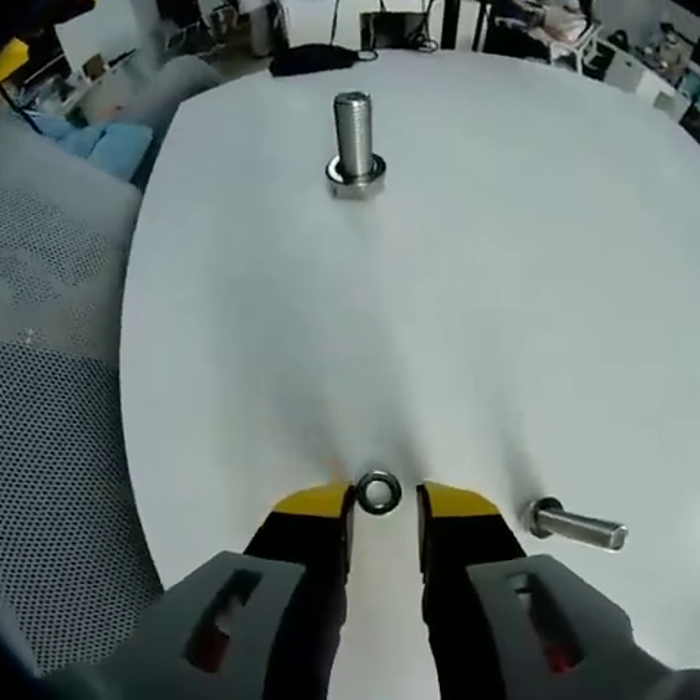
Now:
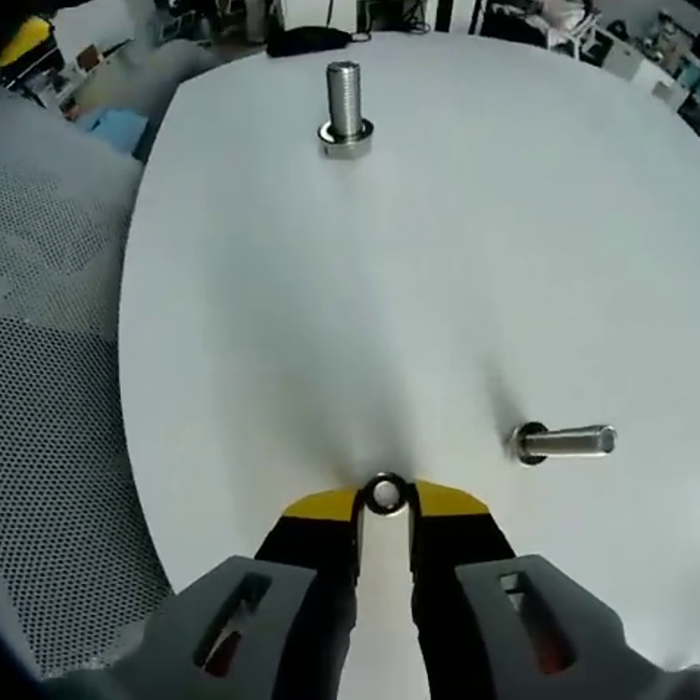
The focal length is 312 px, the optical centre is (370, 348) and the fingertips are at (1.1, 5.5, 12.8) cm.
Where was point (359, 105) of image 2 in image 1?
[370, 141]
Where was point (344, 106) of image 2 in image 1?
[355, 143]
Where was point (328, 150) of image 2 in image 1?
[337, 191]
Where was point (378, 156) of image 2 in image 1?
[390, 194]
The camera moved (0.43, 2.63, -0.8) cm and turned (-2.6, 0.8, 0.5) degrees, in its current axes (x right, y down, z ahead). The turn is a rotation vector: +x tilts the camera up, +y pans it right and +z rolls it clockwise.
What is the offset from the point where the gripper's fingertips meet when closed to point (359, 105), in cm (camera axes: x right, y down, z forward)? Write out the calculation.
Match in image 1: (370, 141)
Lens distortion: too large to triangulate
Estimated depth ≈ 14.4 cm
Right of the camera ≈ -0.7 cm
Down from the camera ≈ -14.6 cm
From the fingertips = (right, down, depth) - fingertips = (-0.7, -14.6, 14.4) - (1.1, 5.5, 12.8) = (-1.8, -20.1, 1.6) cm
Between the fingers? no
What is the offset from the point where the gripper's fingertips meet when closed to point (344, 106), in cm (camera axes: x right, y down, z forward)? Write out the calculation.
Match in image 1: (355, 143)
Lens distortion: too large to triangulate
Estimated depth ≈ 14.1 cm
Right of the camera ≈ -1.5 cm
Down from the camera ≈ -14.2 cm
From the fingertips = (right, down, depth) - fingertips = (-1.5, -14.2, 14.1) - (1.1, 5.5, 12.8) = (-2.6, -19.7, 1.3) cm
Between the fingers? no
